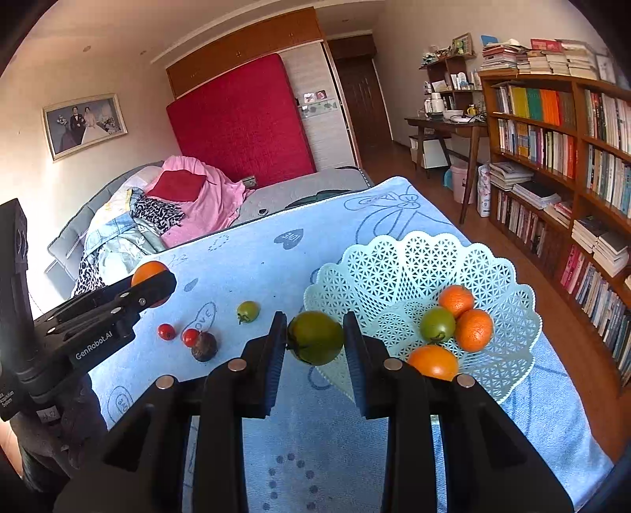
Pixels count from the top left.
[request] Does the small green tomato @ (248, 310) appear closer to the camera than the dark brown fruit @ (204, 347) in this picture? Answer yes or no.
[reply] No
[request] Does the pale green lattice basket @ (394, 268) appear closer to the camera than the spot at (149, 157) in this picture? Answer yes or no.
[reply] Yes
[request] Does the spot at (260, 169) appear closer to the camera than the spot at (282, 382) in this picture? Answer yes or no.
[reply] No
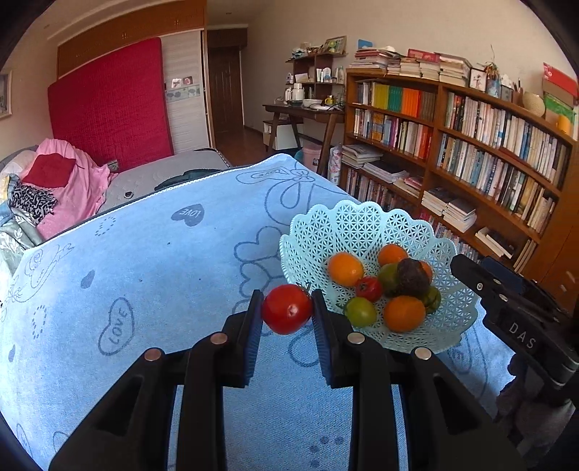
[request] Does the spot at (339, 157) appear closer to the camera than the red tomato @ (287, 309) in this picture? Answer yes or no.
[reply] No
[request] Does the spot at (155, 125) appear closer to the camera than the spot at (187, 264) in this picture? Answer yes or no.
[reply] No
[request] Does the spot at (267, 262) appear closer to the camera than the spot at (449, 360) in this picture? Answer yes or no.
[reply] No
